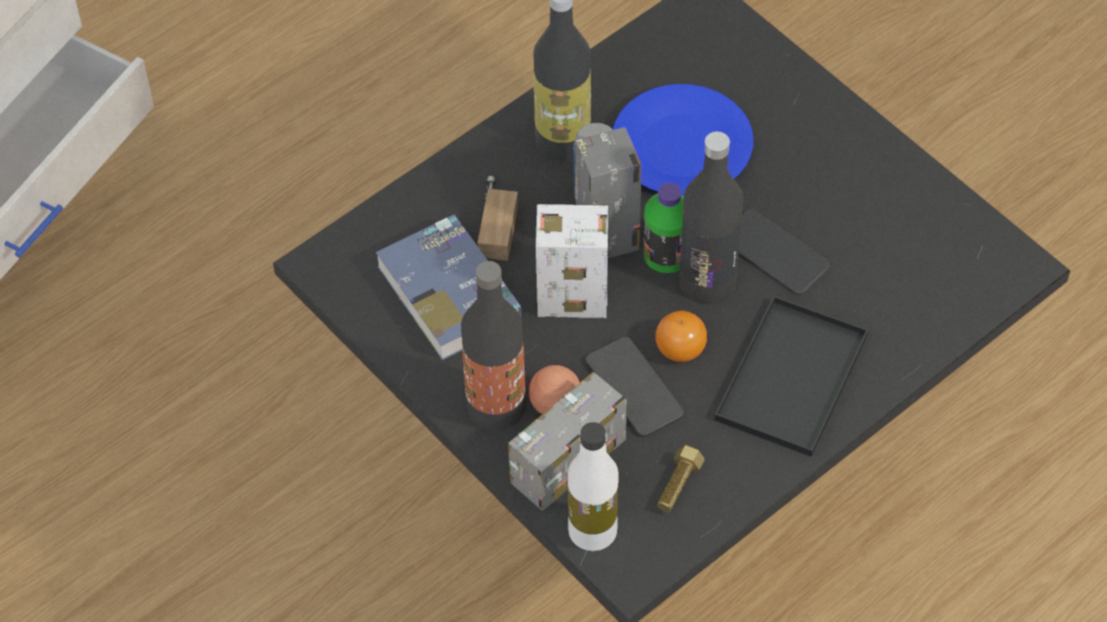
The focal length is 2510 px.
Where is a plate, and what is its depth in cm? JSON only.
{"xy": [681, 132], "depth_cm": 348.1}
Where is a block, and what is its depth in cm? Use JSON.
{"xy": [498, 224], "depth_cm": 335.9}
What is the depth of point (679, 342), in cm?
322.6
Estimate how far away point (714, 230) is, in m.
3.184
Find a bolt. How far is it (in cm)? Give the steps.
Pixel: (680, 476)
Opposite edges: (663, 511), (694, 448)
Apparent size = √((694 − 663)² + (511 − 448)²) = 70 px
Real size ≈ 9.2 cm
Distance from the camera = focal length × real size ÷ apparent size = 2510 × 9.2 ÷ 70 = 329.9 cm
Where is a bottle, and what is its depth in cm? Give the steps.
Pixel: (592, 491)
Opposite edges: (568, 485), (617, 485)
Apparent size = 617 − 568 = 49 px
Real size ≈ 5.8 cm
Distance from the camera = focal length × real size ÷ apparent size = 2510 × 5.8 ÷ 49 = 297.1 cm
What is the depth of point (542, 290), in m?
3.264
